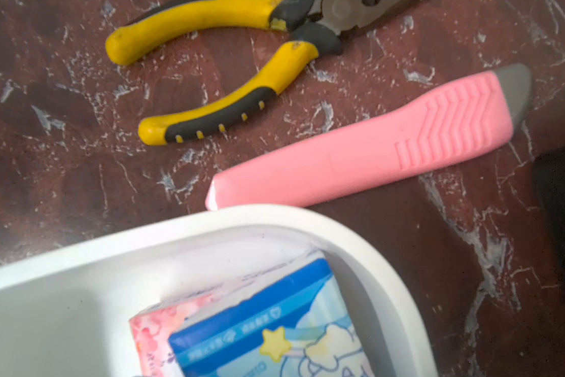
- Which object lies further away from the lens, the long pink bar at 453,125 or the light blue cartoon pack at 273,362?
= long pink bar
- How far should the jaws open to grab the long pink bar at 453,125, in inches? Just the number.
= 1.1
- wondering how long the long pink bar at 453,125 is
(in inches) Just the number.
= 5.6
